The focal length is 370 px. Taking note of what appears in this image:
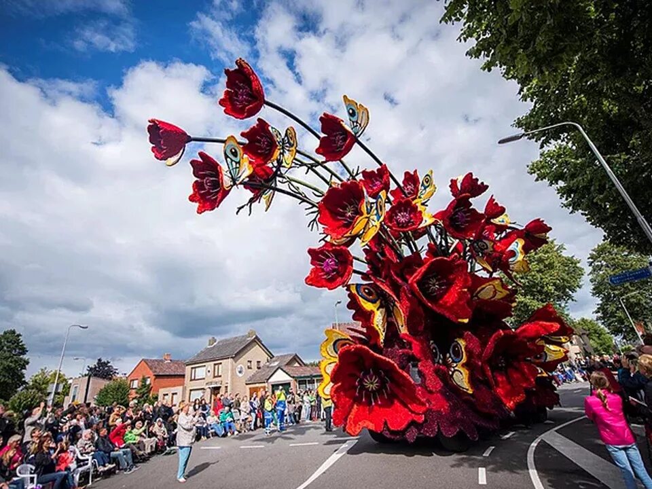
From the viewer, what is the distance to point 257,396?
829 inches

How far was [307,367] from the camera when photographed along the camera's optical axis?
4475cm

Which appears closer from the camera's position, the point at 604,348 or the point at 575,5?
the point at 575,5

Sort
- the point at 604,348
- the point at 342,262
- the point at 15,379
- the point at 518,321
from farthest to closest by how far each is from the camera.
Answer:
the point at 604,348, the point at 15,379, the point at 518,321, the point at 342,262

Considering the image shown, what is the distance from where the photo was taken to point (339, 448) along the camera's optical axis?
952 centimetres

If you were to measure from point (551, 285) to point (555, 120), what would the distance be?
1941 cm

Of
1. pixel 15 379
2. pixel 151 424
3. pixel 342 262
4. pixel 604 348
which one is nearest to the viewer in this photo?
pixel 342 262

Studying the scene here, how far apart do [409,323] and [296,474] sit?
13.2ft

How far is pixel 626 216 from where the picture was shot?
1200 centimetres

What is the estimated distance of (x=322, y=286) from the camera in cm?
902

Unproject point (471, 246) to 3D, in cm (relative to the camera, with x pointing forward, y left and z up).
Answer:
(1074, -425, -7)

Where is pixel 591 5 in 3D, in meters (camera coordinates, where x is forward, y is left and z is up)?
(7.47, -5.38, 4.85)

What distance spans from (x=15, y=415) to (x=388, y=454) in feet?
56.4

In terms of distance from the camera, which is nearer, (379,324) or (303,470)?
(303,470)

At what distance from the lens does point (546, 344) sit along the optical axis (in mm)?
11398

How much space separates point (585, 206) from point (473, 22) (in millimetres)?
8067

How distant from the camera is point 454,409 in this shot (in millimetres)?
8273

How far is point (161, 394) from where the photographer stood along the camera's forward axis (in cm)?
4816

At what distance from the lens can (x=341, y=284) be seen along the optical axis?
889 cm

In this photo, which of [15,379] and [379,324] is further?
[15,379]

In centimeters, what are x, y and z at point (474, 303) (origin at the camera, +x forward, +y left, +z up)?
(987, -398, -157)

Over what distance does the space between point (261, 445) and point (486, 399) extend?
745cm

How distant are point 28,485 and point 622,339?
51616 millimetres
